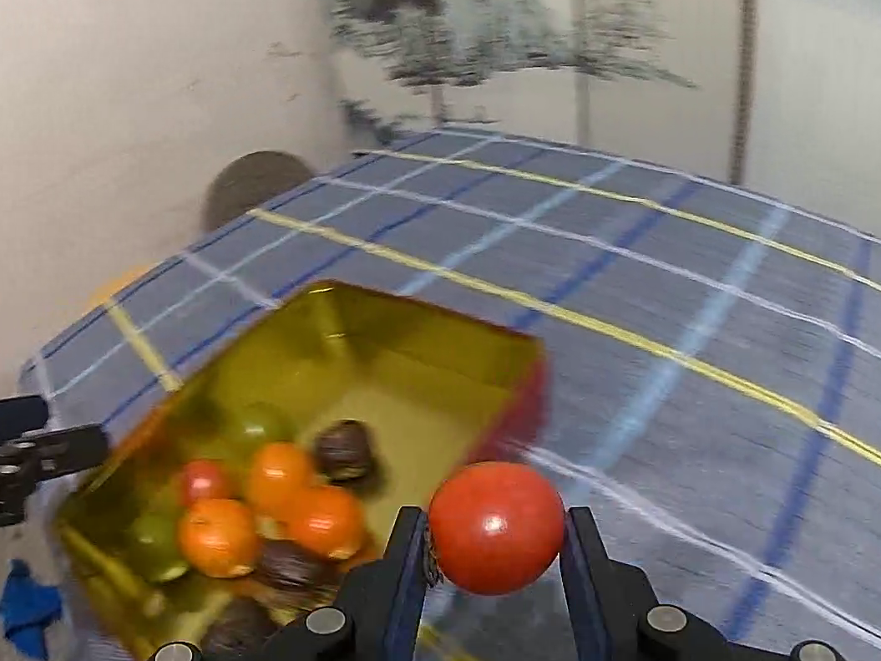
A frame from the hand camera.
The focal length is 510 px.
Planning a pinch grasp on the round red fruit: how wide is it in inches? 1.1in
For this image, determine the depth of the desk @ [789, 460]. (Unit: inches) 9.6in
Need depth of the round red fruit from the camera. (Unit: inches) 4.0in
